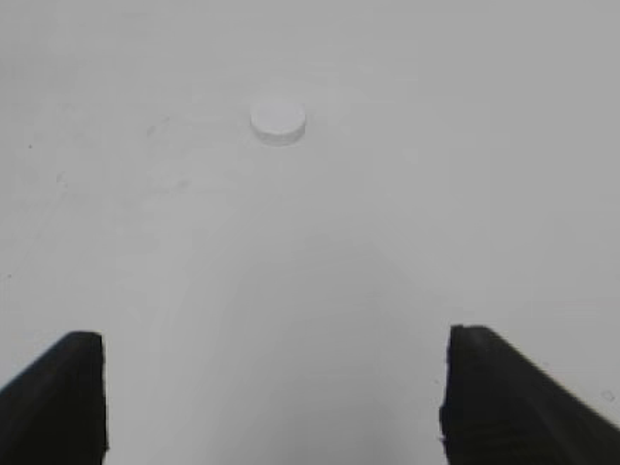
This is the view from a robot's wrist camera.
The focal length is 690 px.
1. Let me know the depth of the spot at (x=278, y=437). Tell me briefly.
Estimated at 352mm.
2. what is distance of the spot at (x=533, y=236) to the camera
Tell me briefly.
Approximately 444mm.
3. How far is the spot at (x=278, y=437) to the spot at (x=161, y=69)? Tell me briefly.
284mm
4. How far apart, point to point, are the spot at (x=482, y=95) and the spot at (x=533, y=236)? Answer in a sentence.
That's roughly 128mm.
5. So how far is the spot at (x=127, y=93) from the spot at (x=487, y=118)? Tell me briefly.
Approximately 257mm.
